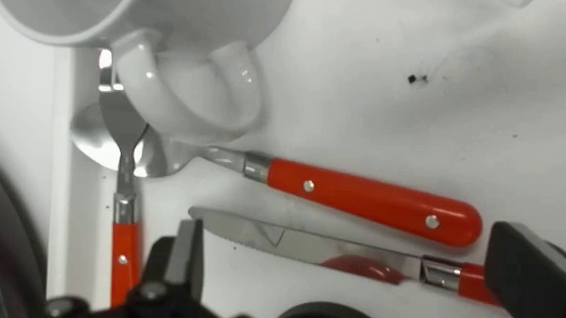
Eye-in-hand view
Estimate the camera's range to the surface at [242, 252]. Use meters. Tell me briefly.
Around 0.256 m.
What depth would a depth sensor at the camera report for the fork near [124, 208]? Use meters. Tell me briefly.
Looks like 0.280 m.
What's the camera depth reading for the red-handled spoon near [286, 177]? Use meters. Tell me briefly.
Approximately 0.231 m.
